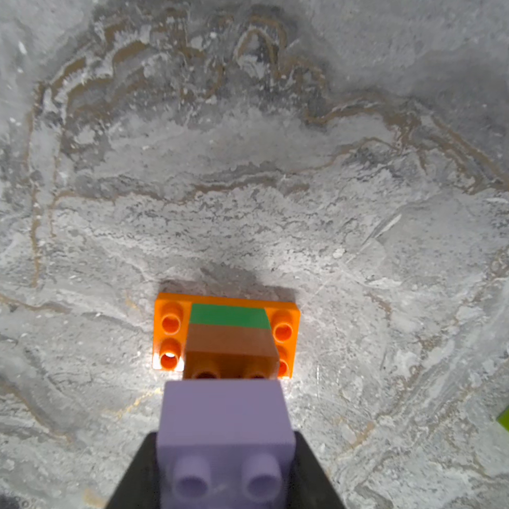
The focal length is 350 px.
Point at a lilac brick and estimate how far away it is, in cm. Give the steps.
Position in the image: (227, 435)
Endpoints: (158, 462), (291, 462)
Size in the image = 291 - 158 = 133 px
Physical size: about 3.0 cm
Depth = focal length * physical size / size in the image = 350 * 3.0 / 133 = 7.9 cm
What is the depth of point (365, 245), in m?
0.157
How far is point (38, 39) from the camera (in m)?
0.135
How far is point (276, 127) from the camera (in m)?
0.145
